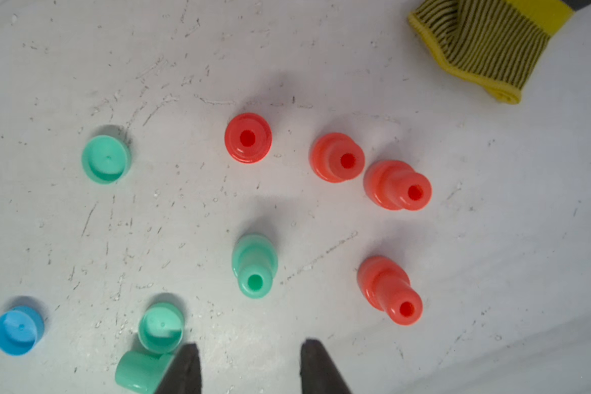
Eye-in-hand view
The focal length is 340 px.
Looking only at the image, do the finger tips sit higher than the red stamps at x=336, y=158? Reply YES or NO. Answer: NO.
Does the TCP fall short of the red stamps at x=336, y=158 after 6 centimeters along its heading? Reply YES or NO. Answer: YES.
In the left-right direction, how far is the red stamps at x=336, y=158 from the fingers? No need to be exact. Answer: It's 4 centimeters right.
